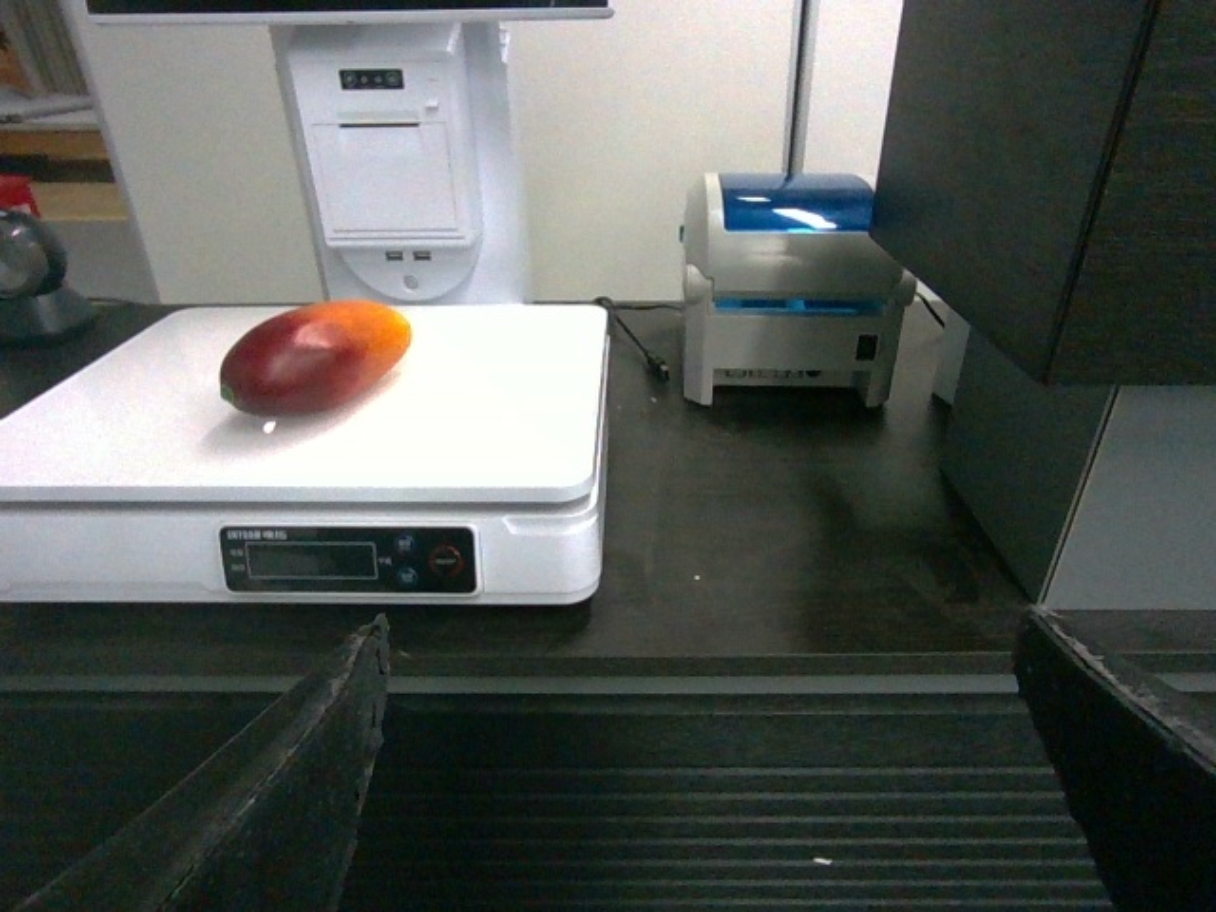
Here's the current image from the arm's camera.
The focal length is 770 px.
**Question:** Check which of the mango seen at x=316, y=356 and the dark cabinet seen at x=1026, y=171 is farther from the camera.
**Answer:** Farther: the mango

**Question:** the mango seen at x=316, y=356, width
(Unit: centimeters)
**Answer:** Approximately 6.1cm.

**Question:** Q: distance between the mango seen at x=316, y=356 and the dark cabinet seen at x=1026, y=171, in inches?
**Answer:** 14.1in or so.

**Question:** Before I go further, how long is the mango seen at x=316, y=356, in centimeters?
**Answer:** Around 10.9cm, longest side.

